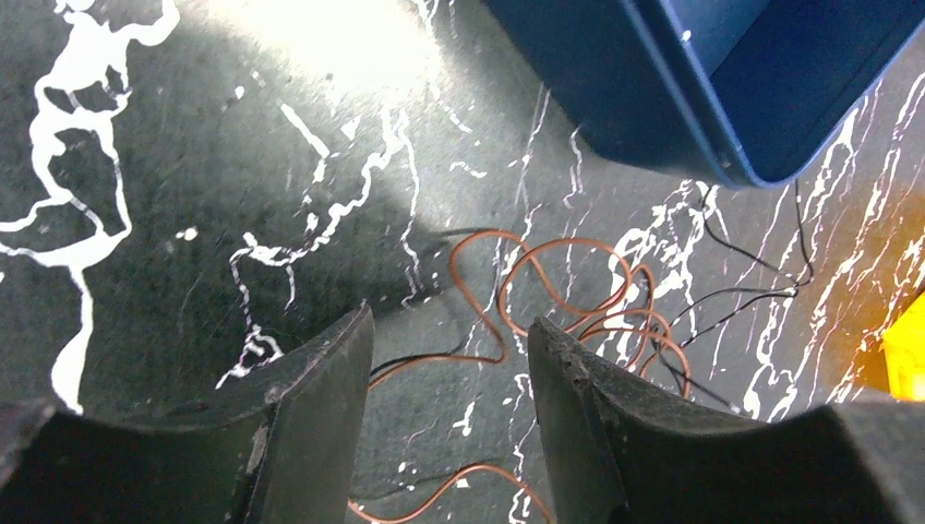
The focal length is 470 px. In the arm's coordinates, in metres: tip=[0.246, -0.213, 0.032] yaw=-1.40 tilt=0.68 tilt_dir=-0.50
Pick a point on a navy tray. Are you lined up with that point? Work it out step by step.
Navy tray: pixel (708, 87)
Spot straight below the gripper: (423, 301)
Error right in the image ≈ 0.044 m
Error up in the image ≈ 0.069 m
Image right, in the arm's axes = (cos(yaw), sin(yaw)) = (cos(-1.40), sin(-1.40)) = (0.170, -0.985)
Image up, in the arm's axes = (-sin(yaw), cos(yaw)) = (0.985, 0.170)
Move = error right × image right + error up × image up = 0.044 × (0.170, -0.985) + 0.069 × (0.985, 0.170) = (0.075, -0.032) m
Target = tip + move = (0.246, -0.213) + (0.075, -0.032) = (0.321, -0.245) m
Length of the move = √(0.075² + (-0.032)²) = 0.082 m
Lined up (within 0.02 m)? 0.082 ≥ 0.02, so no
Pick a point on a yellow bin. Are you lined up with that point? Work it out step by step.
Yellow bin: pixel (900, 371)
Spot straight below the gripper: (423, 301)
Error right in the image ≈ 0.412 m
Error up in the image ≈ -0.143 m
Image right, in the arm's axes = (cos(yaw), sin(yaw)) = (cos(-1.40), sin(-1.40)) = (0.170, -0.985)
Image up, in the arm's axes = (-sin(yaw), cos(yaw)) = (0.985, 0.170)
Move = error right × image right + error up × image up = 0.412 × (0.170, -0.985) + (-0.143) × (0.985, 0.170) = (-0.071, -0.430) m
Target = tip + move = (0.246, -0.213) + (-0.071, -0.430) = (0.175, -0.643) m
Length of the move = √((-0.071)² + (-0.430)²) = 0.436 m
Lined up (within 0.02 m)? 0.436 ≥ 0.02, so no
